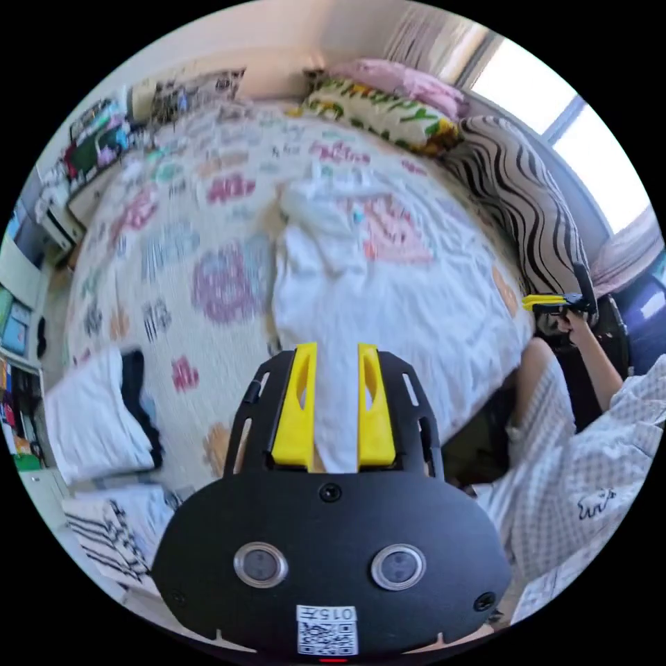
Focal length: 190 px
the spot at (252, 232) depth estimate: 35cm
the spot at (295, 281) observed depth: 34cm
range offset the spot at (325, 191) behind the spot at (301, 309): 9cm
the spot at (277, 334) distance from the spot at (318, 286): 11cm
the spot at (325, 191) → the spot at (252, 232) length: 23cm
distance from camera to the spot at (315, 284): 35cm
depth at the spot at (277, 334): 32cm
